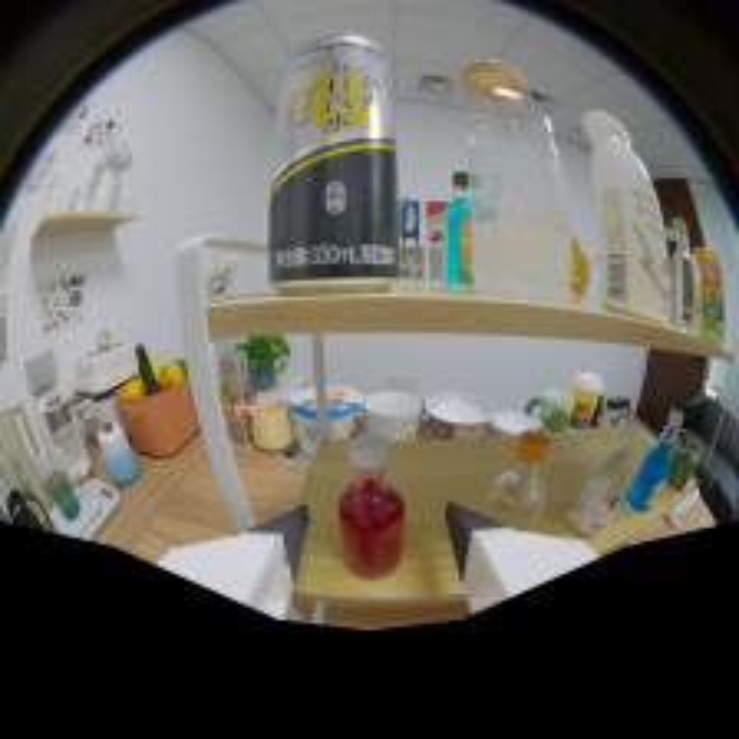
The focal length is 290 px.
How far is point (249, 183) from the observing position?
1420 millimetres

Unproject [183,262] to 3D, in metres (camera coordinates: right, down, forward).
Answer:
(-0.061, -0.036, 0.075)

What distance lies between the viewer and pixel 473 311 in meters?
0.082

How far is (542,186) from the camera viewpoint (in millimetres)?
84

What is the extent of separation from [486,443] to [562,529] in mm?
149

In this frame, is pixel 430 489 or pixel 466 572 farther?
pixel 430 489

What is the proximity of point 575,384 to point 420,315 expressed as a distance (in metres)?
0.698

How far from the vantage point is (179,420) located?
0.522 m

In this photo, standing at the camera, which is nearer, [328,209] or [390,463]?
[328,209]

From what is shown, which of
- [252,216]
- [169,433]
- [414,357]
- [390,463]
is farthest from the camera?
[414,357]

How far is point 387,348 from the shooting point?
1.980 metres

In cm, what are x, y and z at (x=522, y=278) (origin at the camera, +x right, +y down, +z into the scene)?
(6.1, -3.7, 9.9)

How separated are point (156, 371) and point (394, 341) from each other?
1608mm

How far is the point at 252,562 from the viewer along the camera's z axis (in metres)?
0.069

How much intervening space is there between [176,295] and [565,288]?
49.94 inches

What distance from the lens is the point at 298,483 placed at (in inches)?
18.62

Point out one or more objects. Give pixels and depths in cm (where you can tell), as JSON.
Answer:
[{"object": "shelf", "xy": [447, 318], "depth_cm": 8.3}, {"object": "blue bottle", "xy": [661, 470]}, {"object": "white bottle", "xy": [602, 496]}, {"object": "stemmed glass", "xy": [529, 466]}, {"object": "small plant", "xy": [265, 354], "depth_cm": 125.4}, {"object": "orange pot", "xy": [160, 414], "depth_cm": 46.1}]

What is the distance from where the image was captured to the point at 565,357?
1.943m
